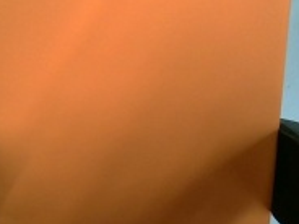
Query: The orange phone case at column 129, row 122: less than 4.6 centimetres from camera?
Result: Nope.
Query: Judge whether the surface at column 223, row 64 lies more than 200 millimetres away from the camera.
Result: Nope.
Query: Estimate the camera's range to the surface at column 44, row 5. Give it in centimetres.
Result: 7.6 centimetres.
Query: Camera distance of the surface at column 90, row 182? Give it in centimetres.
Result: 8.2 centimetres.
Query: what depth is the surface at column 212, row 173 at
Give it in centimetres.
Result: 8.6 centimetres.
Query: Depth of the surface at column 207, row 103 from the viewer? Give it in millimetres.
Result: 84 millimetres.
